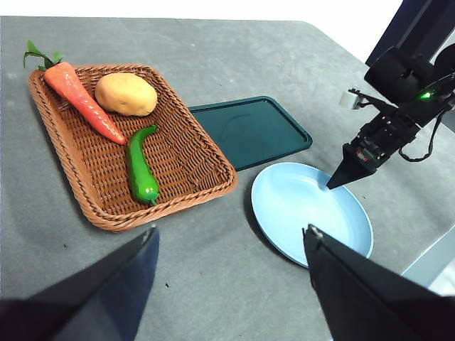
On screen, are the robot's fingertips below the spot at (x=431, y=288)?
No.
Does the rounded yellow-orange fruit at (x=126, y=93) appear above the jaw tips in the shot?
Yes.
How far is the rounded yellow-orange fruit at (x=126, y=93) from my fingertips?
About 412 millimetres straight-line.
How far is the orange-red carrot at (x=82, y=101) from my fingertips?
About 401 millimetres straight-line.
